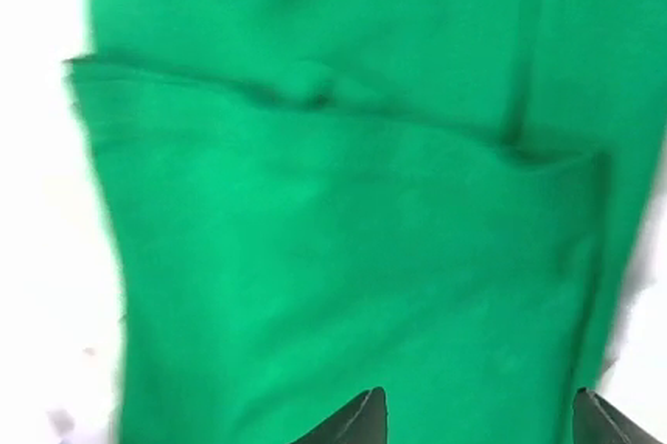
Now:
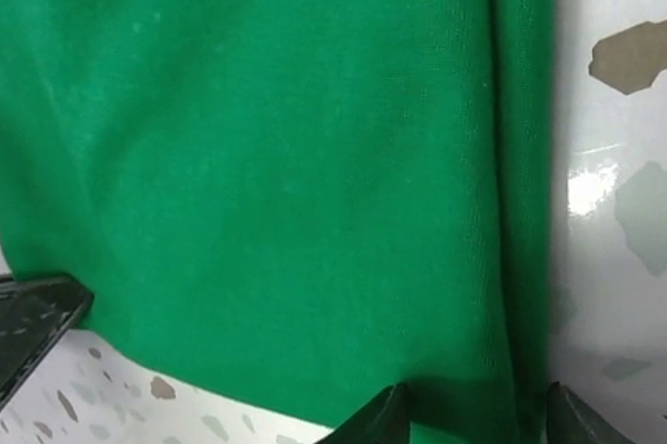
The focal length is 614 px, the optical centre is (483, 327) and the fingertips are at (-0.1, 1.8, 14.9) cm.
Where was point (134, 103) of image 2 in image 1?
[300, 381]
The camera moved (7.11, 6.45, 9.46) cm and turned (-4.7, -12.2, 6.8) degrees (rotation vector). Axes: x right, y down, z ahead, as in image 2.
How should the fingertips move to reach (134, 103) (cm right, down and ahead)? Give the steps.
Same point in image 1: (300, 381)
Lens distortion: small
With the camera's turn undone = (300, 381) rotated by (4.7, 12.2, -6.8) degrees = (440, 342)
Disparity in x = 440 - 134 = 306 px
Pixels from centre = 440 - 483 = -43 px
Depth = (focal length * move right - pixels from centre * move ahead) / disparity = (614 * 7.11 - (-43) * 9.46) / 306 = (4365.54 - (-406.78)) / 306 = 4772.32 / 306 = 15.6 cm
Right of the camera ~ -9.0 cm
Down from the camera ~ -5.8 cm
Offset = (right, down, depth) - fingertips = (-9.0, -5.8, 15.6) - (-0.1, 1.8, 14.9) = (-8.9, -7.6, 0.7) cm
Between the fingers? no
